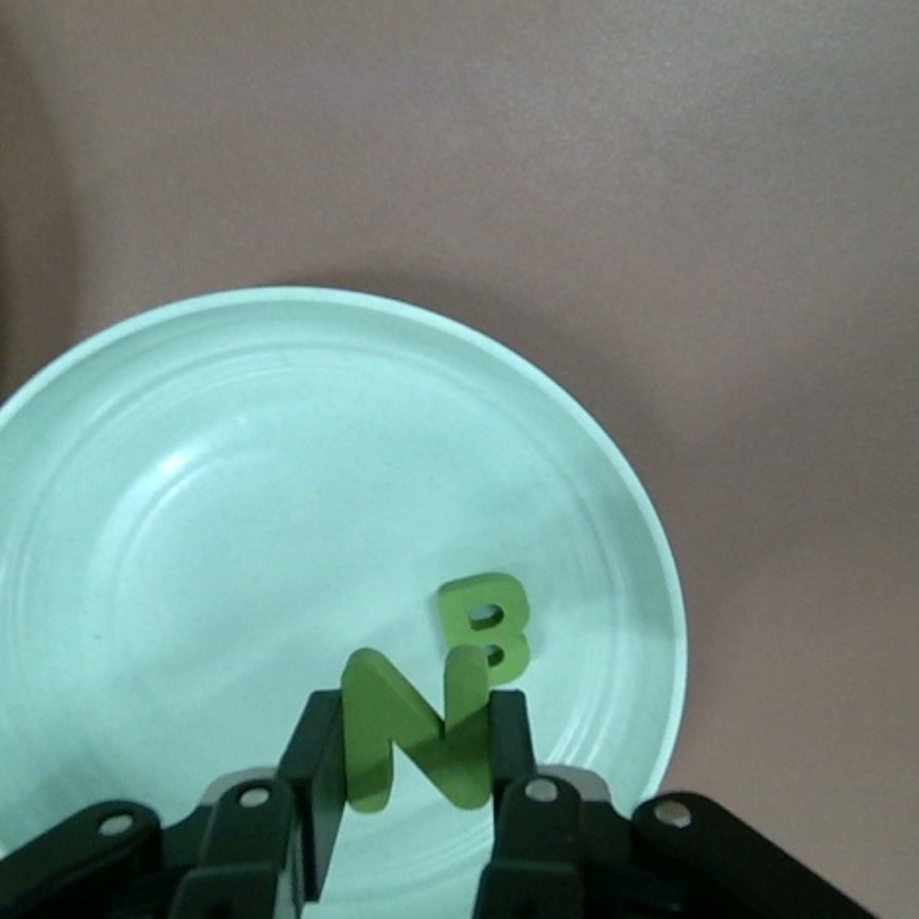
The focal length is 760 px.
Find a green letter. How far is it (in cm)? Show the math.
Position in the image: (386, 712)
Edge pixels: (343, 731), (486, 726)
Size in pixels = sqrt((486 - 343)^2 + (731 - 726)^2) = 143 px
Actual size: about 2.7 cm
Distance = focal length * actual size / size in pixels = 760 * 2.7 / 143 = 14.3 cm
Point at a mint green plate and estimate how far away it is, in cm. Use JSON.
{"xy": [238, 492], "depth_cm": 20.9}
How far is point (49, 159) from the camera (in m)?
0.20
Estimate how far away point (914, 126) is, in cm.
19.9
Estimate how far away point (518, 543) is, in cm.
21.4
